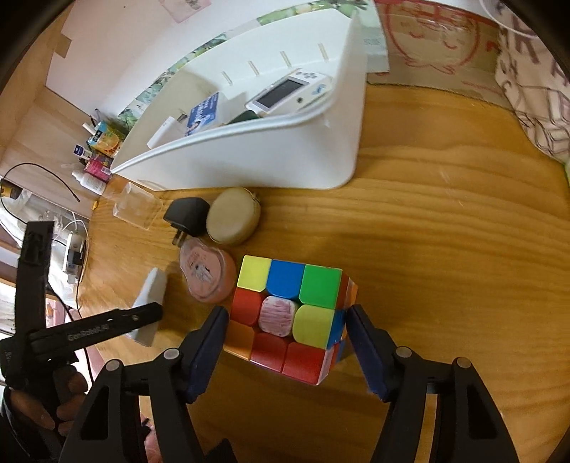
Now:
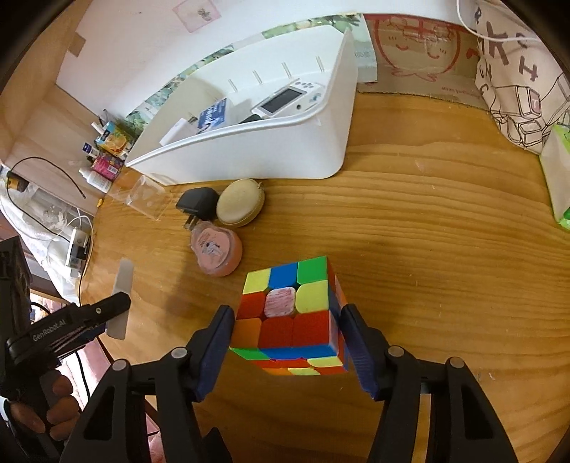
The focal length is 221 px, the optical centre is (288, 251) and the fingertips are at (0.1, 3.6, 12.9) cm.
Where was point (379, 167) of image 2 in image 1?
[397, 175]
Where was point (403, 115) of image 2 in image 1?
[421, 112]
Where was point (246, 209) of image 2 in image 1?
[239, 226]
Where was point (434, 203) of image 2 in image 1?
[460, 223]
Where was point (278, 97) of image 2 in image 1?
[276, 89]
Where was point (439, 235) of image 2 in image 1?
[465, 261]
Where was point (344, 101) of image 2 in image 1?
[353, 96]
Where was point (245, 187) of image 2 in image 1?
[238, 199]
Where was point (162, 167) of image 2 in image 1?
[149, 173]
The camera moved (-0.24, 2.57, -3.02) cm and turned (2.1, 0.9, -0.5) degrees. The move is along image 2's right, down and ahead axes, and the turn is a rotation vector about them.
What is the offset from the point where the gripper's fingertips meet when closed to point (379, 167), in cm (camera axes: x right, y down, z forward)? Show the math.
Same point in image 1: (397, 175)
Lens distortion: too large to triangulate
Depth by eye ≈ 18.3 cm
Right of the camera ≈ 8.5 cm
Down from the camera ≈ -7.9 cm
From the fingertips = (right, down, depth) - fingertips = (8.5, -7.9, 18.3) - (0.1, 3.6, 12.9) = (8.4, -11.5, 5.4) cm
Would closing now pinch that exact spot? no
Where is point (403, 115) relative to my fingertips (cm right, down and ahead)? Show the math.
Same point in image 1: (421, 112)
Lens distortion: too large to triangulate
Depth by eye ≈ 18.9 cm
Right of the camera ≈ 13.0 cm
Down from the camera ≈ -15.4 cm
From the fingertips = (right, down, depth) - fingertips = (13.0, -15.4, 18.9) - (0.1, 3.6, 12.9) = (12.9, -19.0, 6.0) cm
Would closing now pinch that exact spot? no
